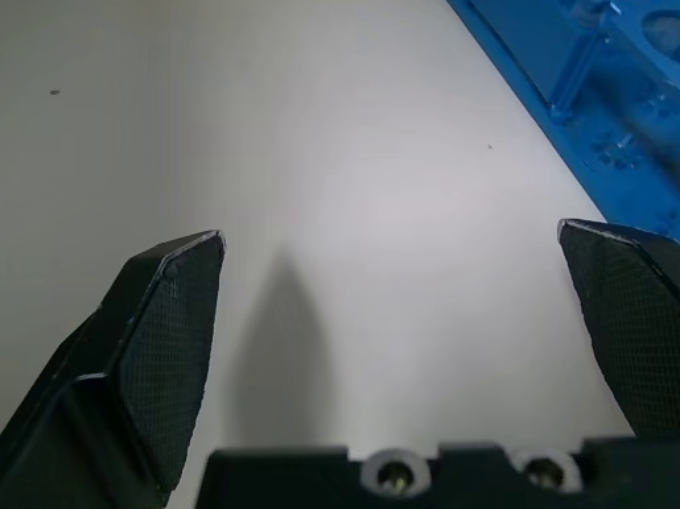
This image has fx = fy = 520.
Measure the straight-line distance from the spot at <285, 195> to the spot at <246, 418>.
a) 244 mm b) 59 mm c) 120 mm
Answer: b) 59 mm
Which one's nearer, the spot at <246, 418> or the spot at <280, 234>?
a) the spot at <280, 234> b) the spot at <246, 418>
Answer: b) the spot at <246, 418>
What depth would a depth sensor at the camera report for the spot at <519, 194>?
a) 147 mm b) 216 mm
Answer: a) 147 mm
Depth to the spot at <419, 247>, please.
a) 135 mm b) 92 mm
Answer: a) 135 mm
